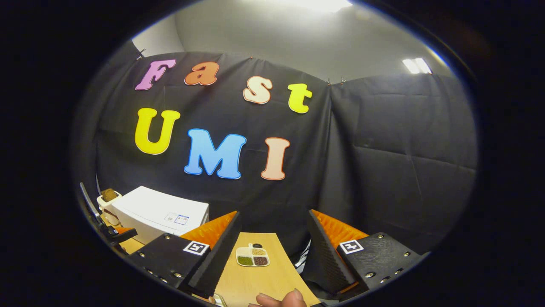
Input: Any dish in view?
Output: yes
